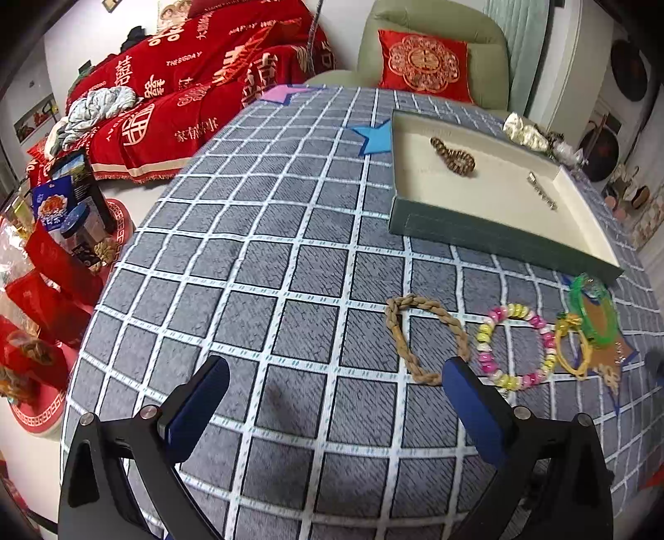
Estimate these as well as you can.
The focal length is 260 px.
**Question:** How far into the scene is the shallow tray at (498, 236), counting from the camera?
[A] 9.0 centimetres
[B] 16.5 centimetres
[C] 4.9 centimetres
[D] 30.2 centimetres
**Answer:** [B]

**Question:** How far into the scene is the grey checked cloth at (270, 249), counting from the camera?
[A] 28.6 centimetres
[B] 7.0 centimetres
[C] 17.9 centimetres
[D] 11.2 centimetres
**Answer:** [C]

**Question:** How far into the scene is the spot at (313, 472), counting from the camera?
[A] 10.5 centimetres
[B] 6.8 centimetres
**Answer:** [A]

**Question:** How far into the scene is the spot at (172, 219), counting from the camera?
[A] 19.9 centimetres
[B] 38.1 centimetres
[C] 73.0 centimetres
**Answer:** [A]

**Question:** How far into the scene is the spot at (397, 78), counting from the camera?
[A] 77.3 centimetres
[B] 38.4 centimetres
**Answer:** [A]

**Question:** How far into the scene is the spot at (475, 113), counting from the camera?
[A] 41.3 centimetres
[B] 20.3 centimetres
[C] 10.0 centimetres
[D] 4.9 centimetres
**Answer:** [A]

